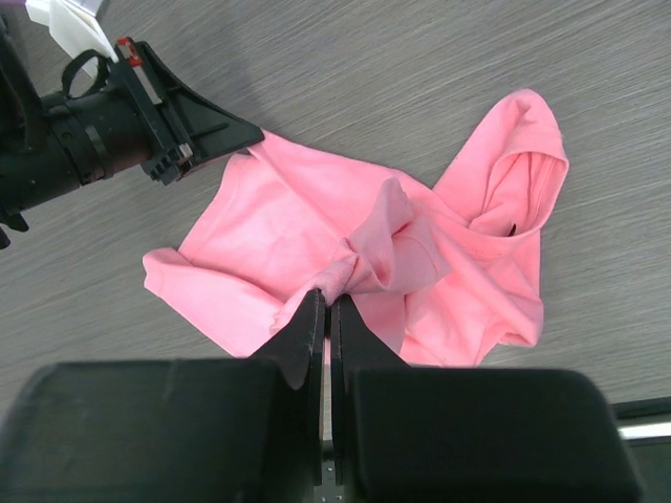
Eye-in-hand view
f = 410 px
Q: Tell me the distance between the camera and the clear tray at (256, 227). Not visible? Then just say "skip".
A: skip
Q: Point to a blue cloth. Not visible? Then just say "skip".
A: skip
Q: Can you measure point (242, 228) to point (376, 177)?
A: It comes to 15.2 cm.
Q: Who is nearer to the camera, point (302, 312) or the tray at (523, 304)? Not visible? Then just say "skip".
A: skip
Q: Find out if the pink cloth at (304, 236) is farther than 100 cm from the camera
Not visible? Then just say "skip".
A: no
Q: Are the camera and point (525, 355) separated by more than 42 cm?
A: no
